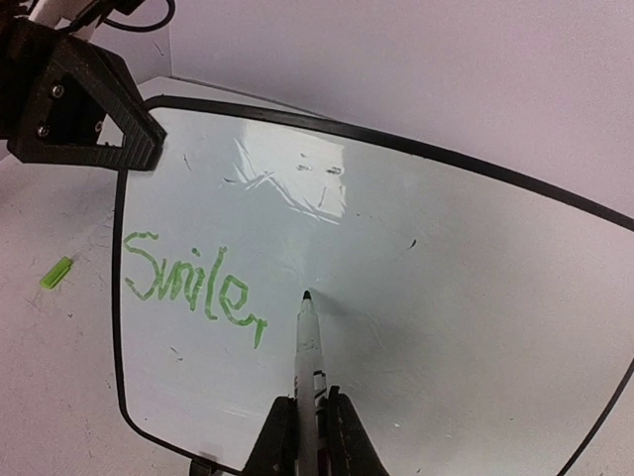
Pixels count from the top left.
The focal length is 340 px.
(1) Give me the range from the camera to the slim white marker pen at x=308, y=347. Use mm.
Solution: Relative to the camera, the slim white marker pen at x=308, y=347 sits at a depth of 109 millimetres.
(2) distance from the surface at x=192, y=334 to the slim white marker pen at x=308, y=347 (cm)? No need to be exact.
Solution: Measured point to point, the surface at x=192, y=334 and the slim white marker pen at x=308, y=347 are 7 centimetres apart.
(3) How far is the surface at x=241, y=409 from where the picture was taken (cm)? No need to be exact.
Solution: The surface at x=241, y=409 lies at roughly 16 centimetres from the camera.
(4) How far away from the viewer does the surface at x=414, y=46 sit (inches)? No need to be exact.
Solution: The z-distance from the camera to the surface at x=414, y=46 is 19 inches.
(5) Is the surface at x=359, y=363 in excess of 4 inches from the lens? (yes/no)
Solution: Yes.
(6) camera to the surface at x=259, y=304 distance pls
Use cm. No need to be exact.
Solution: From the lens, the surface at x=259, y=304 is about 15 centimetres away.
